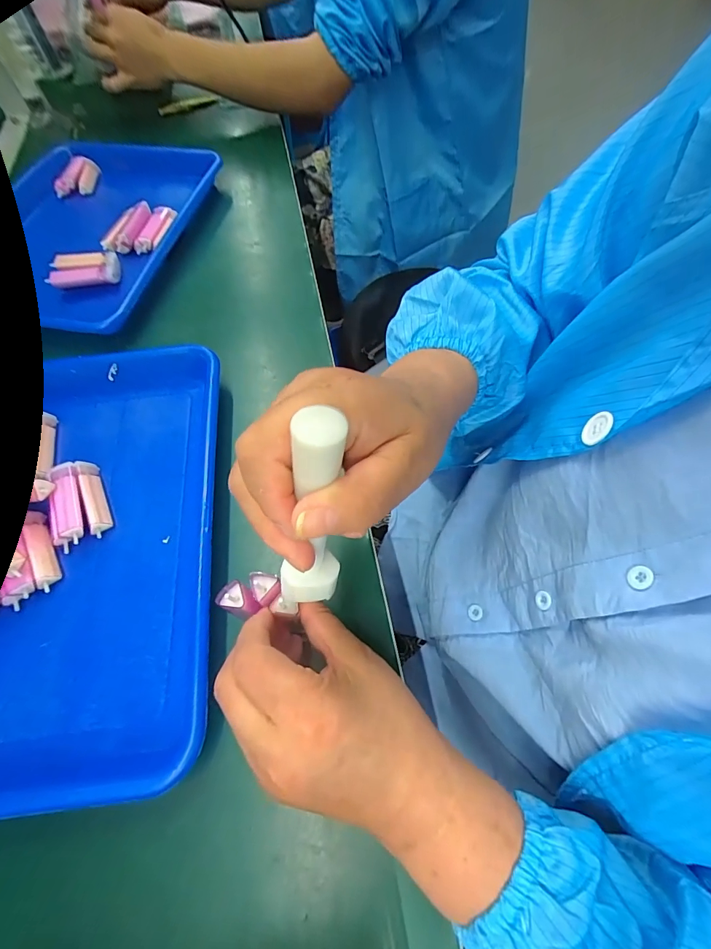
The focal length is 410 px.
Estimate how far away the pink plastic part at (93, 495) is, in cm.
32.1
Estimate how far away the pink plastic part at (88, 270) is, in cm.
44.5
